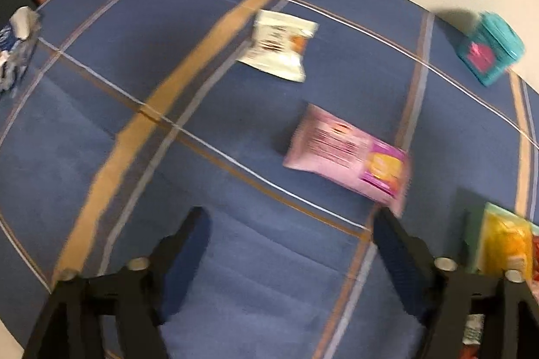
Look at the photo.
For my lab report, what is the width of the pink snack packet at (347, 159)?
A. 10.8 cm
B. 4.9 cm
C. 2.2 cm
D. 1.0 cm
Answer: B
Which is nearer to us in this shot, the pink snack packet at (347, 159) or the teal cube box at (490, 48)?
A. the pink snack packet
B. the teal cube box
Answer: A
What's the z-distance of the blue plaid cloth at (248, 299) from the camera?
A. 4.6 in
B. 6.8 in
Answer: B
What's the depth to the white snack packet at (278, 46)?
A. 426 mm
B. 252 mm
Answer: B
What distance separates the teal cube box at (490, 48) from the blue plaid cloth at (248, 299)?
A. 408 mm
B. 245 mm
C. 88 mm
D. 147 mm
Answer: A
